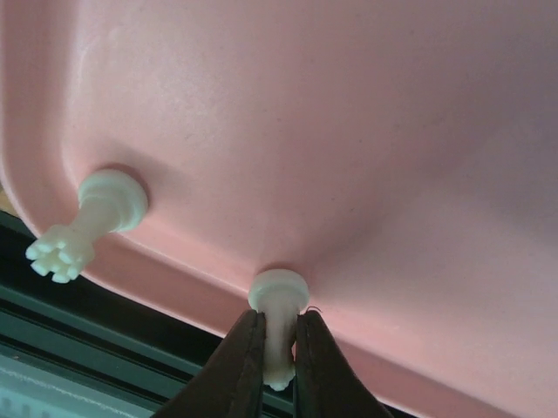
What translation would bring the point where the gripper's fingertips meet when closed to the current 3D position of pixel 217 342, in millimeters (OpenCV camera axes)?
(-27, 23, 48)

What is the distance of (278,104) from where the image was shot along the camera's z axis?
0.240 ft

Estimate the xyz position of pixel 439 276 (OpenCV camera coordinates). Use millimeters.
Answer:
(44, 19, 93)

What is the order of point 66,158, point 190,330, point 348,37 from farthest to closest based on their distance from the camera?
point 190,330 → point 66,158 → point 348,37

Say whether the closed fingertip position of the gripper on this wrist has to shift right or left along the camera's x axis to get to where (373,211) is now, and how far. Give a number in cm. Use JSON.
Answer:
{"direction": "right", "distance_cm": 2.2}

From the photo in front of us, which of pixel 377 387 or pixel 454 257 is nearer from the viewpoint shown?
pixel 454 257

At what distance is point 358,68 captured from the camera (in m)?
0.067

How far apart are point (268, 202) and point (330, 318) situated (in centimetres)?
4.7

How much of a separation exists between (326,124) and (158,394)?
15.4 cm

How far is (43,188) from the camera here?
87 millimetres

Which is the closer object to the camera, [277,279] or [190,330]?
[277,279]

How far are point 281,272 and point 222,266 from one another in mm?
18

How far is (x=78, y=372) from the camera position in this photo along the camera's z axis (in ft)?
0.532

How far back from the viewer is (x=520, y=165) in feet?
0.239

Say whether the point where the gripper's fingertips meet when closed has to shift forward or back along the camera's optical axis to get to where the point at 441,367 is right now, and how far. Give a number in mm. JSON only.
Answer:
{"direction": "forward", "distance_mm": 21}

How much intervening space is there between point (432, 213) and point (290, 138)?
0.039 meters

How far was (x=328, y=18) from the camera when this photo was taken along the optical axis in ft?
0.206

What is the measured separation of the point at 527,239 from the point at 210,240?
0.269ft

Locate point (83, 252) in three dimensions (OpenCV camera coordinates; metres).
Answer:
(-0.043, 0.009, 0.073)

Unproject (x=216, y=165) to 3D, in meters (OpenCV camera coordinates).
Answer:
(-0.015, -0.011, 0.084)

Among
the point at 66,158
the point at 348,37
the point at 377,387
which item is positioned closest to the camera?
the point at 348,37

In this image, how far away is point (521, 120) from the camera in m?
0.068

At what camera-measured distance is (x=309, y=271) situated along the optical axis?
0.326ft

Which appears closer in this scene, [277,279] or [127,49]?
[127,49]

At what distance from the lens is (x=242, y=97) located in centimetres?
7.3

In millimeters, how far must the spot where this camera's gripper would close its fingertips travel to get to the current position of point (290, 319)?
7

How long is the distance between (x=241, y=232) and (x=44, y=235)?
0.046 m
